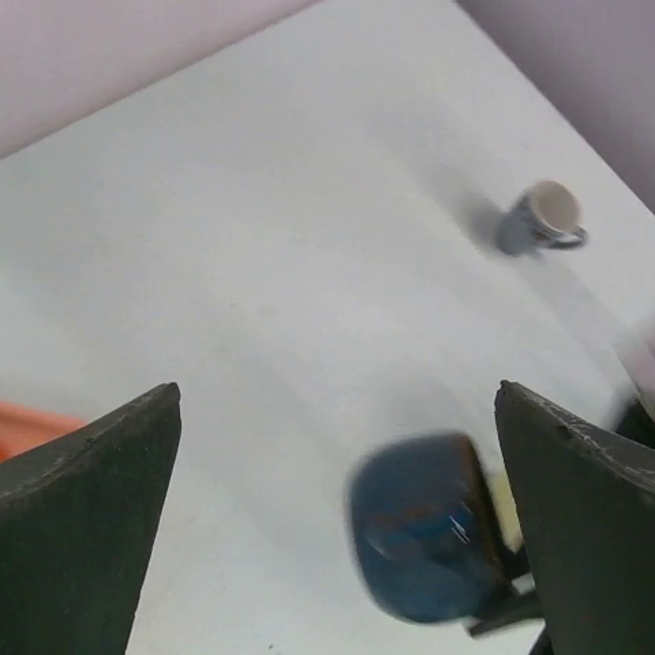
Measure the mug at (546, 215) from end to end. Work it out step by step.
True size: about 8.8 cm
Edge pixels: (501, 220), (580, 212)
Size in the image = sqrt((580 - 501)^2 + (220 - 212)^2) = 79 px
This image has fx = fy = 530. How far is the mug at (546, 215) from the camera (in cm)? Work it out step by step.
Distance = focal length * true size / size in the image = 530 * 8.8 / 79 = 59.0 cm
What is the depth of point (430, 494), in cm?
20.9
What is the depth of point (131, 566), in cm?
11.4
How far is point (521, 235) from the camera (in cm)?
62.0
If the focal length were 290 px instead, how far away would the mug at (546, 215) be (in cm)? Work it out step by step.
Distance = focal length * true size / size in the image = 290 * 8.8 / 79 = 32.3 cm
